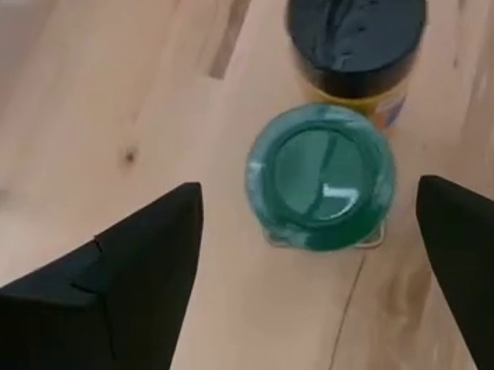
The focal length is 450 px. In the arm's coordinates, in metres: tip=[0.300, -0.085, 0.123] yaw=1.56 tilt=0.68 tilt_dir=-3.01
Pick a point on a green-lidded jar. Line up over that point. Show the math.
Green-lidded jar: pixel (318, 172)
Going straight down, the gripper lands at: (311, 215)
Offset right in the image ≈ 0.003 m
Offset up in the image ≈ 0.012 m
Image right, in the arm's axes = (cos(yaw), sin(yaw)) = (cos(1.56), sin(1.56)) = (0.011, 1.000)
Image up, in the arm's axes = (-sin(yaw), cos(yaw)) = (-1.000, 0.011)
Move = offset right × image right + offset up × image up = 0.003 × (0.011, 1.000) + 0.012 × (-1.000, 0.011) = (-0.012, 0.003) m
Target = tip + move = (0.300, -0.085) + (-0.012, 0.003) = (0.288, -0.082) m
Length of the move = √((-0.012)² + 0.003²) = 0.012 m
Lined up to begin with (within 0.02 m)? 0.012 < 0.02, so yes
